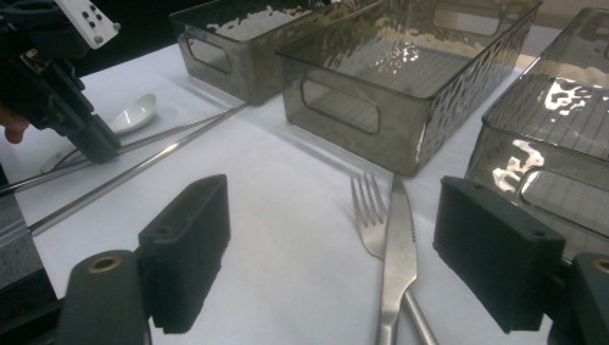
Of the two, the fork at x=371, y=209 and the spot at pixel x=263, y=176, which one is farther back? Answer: the spot at pixel x=263, y=176
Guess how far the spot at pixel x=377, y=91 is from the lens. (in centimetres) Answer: around 22.7 cm
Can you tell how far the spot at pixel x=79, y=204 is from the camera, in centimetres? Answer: around 27.1 cm
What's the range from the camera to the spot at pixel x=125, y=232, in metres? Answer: around 0.246 m
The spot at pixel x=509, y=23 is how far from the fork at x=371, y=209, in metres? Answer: around 0.307 m
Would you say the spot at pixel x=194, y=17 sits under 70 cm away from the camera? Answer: yep
